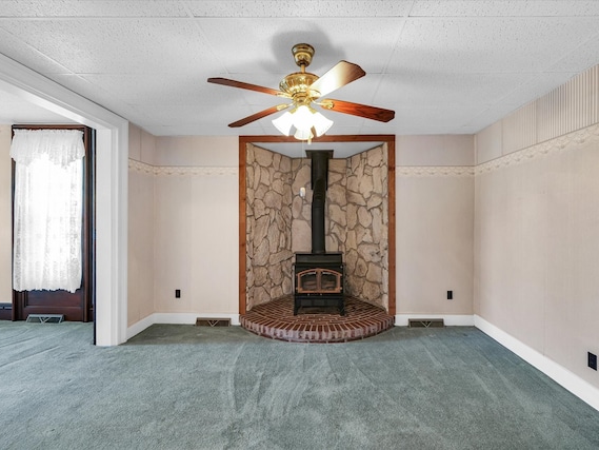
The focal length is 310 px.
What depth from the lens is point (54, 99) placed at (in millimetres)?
2645

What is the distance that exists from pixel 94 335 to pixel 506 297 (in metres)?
4.36

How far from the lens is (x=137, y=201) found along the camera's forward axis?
3740mm

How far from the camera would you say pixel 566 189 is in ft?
7.88

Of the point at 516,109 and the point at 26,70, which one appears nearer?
the point at 26,70

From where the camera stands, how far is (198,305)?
160 inches

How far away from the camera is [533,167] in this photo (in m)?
2.79

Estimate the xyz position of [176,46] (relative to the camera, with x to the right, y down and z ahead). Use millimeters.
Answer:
(-782, -1135, 2028)

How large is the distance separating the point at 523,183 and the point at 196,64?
10.0 feet

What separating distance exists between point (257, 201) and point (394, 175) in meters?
1.87

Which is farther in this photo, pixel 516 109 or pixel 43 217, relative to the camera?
pixel 43 217

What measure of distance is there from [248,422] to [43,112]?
3998mm

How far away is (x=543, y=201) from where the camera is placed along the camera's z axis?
8.71 feet

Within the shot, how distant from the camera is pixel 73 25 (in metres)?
1.83

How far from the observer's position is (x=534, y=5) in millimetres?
1550

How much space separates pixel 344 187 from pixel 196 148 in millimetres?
2224

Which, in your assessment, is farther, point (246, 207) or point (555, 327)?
point (246, 207)

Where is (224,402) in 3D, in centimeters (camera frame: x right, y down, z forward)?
(-54, 129, 230)

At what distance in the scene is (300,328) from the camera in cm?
346

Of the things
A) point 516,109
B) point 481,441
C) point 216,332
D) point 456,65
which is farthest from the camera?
point 216,332

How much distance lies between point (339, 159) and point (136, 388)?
3.84m

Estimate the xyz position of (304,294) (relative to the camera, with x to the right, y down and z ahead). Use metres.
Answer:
(0.07, 0.88, 3.93)

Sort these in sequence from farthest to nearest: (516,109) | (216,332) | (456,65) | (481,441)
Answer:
(216,332) > (516,109) > (456,65) > (481,441)
